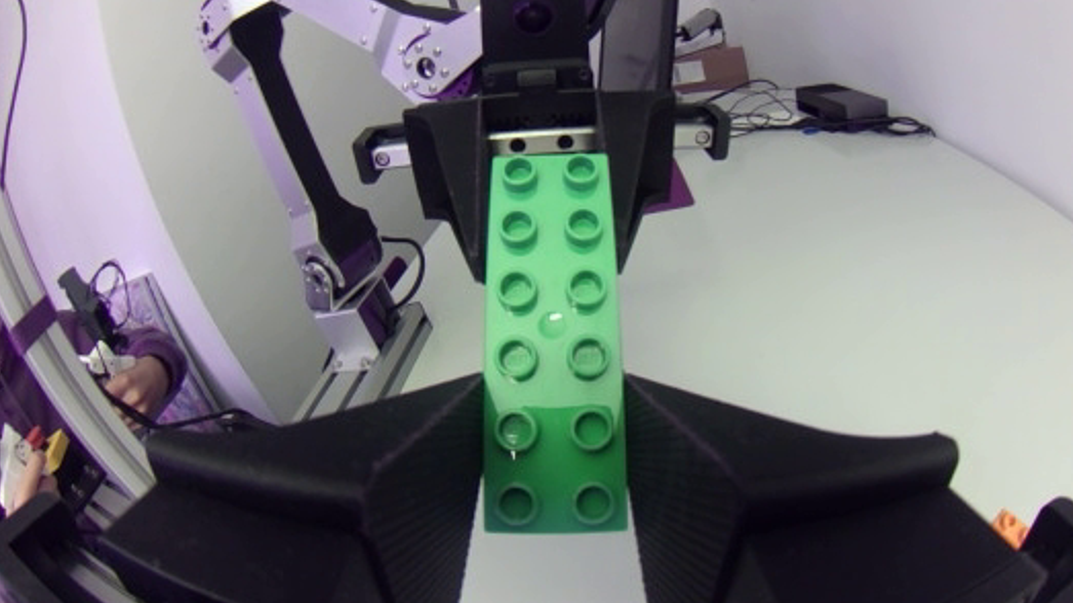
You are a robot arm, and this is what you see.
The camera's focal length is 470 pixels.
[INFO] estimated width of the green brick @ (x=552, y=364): 0.032m
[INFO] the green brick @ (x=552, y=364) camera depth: 0.108m
